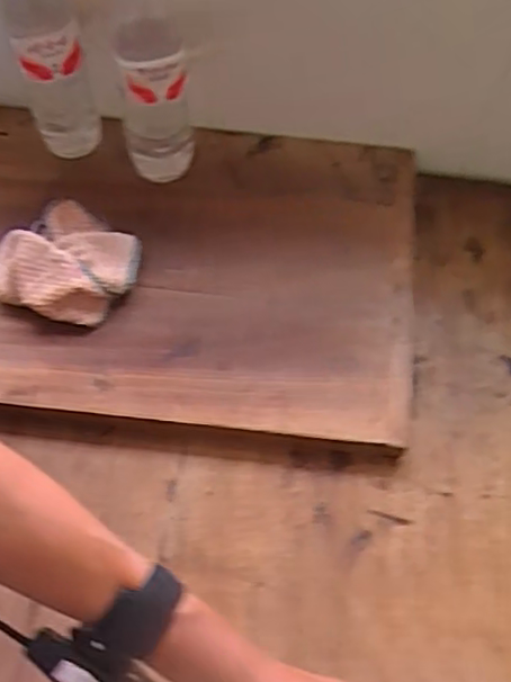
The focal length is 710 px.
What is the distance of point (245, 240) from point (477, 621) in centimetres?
40.6

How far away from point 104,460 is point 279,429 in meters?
0.16

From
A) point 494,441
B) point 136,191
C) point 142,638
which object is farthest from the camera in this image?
point 136,191

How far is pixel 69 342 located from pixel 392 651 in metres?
0.39

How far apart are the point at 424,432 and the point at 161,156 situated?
0.36 m

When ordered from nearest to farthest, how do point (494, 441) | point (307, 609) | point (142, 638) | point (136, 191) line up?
point (142, 638) < point (307, 609) < point (494, 441) < point (136, 191)

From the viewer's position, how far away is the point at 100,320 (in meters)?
0.66

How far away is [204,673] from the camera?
1.260ft

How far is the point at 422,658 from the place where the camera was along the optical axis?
0.57 metres

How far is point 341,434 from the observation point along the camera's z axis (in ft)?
2.06

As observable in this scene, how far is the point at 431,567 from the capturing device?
1.985ft

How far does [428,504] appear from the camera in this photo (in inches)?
24.86

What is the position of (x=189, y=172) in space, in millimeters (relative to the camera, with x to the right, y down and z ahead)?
(-68, -170, 737)

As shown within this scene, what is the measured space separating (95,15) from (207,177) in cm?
18.1

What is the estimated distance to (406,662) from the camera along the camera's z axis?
568 millimetres

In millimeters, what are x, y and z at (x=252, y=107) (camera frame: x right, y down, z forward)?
(-4, -244, 770)

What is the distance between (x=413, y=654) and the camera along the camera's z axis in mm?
571

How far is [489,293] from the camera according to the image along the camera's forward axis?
0.74 meters

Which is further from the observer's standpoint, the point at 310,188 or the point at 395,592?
the point at 310,188

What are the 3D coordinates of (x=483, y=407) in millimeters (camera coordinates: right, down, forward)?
(214, 64, 678)

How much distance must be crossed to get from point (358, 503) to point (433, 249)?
0.28m

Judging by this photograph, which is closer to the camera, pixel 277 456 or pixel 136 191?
pixel 277 456

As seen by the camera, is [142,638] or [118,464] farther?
[118,464]
